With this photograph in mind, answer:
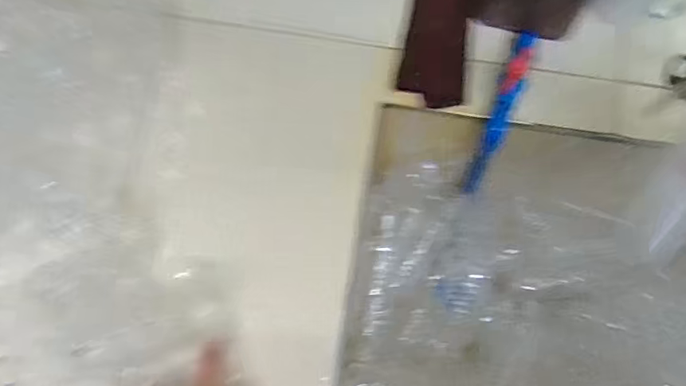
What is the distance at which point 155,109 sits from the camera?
0.723 metres

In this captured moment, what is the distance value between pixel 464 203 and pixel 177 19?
48.7cm

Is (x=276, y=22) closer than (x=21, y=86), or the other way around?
(x=21, y=86)

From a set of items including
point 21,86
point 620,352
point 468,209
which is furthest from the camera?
point 468,209

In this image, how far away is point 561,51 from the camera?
28.16 inches

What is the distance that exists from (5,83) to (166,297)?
288 millimetres

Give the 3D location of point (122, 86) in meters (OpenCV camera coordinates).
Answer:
(-0.265, -0.129, 0.692)

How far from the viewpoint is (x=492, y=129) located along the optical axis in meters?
0.664

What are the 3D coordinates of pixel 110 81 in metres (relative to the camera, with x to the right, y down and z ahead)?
(-0.275, -0.133, 0.684)

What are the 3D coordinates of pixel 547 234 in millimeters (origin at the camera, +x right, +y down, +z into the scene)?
(333, 67, 830)

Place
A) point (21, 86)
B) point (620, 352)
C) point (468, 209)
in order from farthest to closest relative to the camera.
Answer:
1. point (468, 209)
2. point (620, 352)
3. point (21, 86)

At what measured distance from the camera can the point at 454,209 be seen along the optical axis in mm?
831

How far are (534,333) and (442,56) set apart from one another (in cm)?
42.2

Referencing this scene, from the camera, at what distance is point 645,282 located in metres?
0.725

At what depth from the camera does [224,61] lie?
2.488ft

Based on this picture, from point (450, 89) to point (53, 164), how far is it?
48.2 centimetres

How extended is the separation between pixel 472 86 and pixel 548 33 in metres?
0.135

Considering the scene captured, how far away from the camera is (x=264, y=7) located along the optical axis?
783mm

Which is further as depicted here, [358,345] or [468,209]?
[468,209]

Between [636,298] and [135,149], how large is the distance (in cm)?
71.7

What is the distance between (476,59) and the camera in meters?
0.699

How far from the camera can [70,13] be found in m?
0.646
